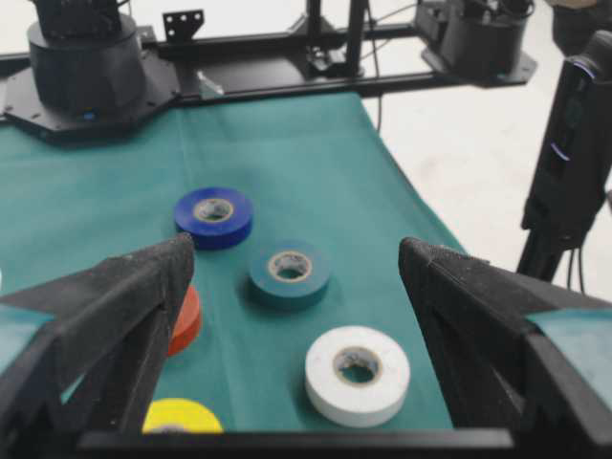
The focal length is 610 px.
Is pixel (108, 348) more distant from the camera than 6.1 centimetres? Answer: yes
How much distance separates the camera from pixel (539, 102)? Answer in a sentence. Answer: The depth is 256.6 centimetres.
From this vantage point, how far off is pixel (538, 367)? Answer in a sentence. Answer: It's about 9.5 centimetres away.
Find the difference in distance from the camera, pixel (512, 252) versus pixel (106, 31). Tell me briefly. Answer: 111.6 centimetres, approximately.
